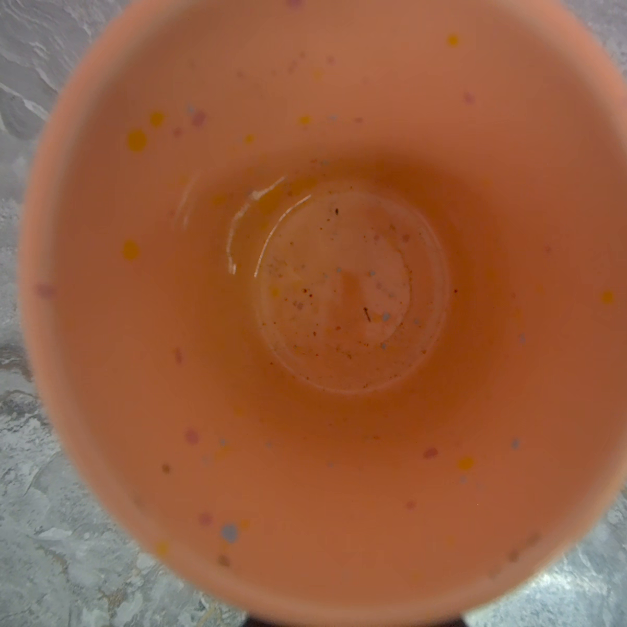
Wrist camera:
Pointing the fingers straight at the cup at (x=346, y=298) calls for a shift of 0.002 metres to the left and 0.032 metres up.
For the fingertips to be even with the cup at (x=346, y=298), the arm must advance 0.056 metres.
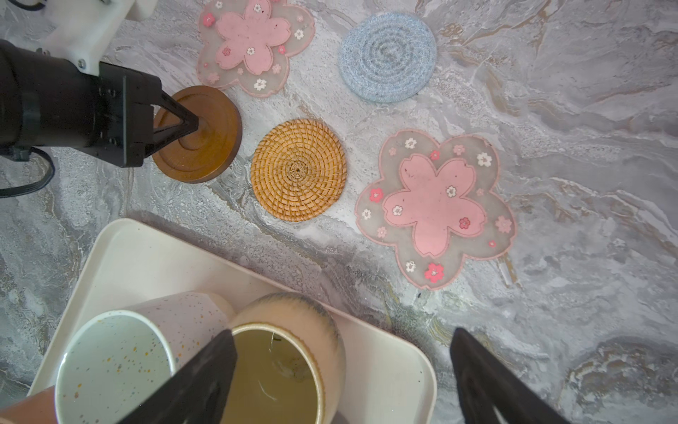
For the fingertips to be even with the yellow cup at (x=290, y=318), the arm must advance 0.051 metres.
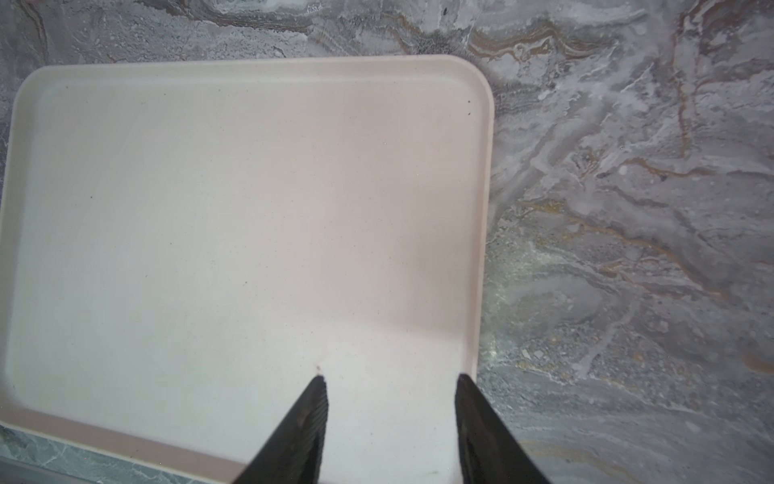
For the fingertips to be even with the tray at (x=210, y=210), the arm must advance 0.129 metres.
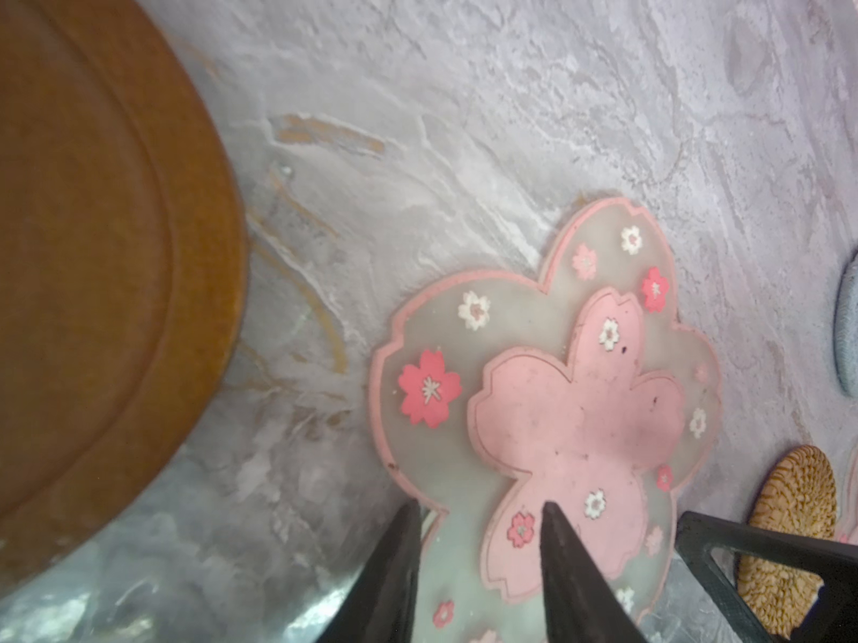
For the fingertips to be even with the pink flower-shaped coaster at (x=556, y=400), the arm must advance 0.031 metres.
